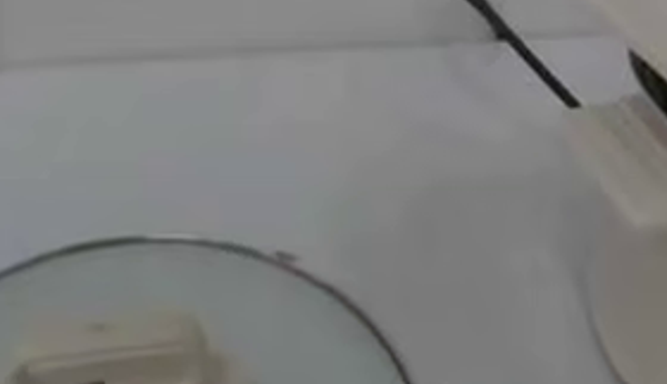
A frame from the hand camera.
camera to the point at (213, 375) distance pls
34.2 centimetres

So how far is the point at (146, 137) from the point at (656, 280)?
35.2 centimetres

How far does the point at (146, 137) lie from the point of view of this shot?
56.5 centimetres

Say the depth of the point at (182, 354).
31.7 centimetres

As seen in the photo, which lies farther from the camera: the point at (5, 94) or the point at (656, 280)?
The point at (5, 94)

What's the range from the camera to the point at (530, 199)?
52.8 centimetres

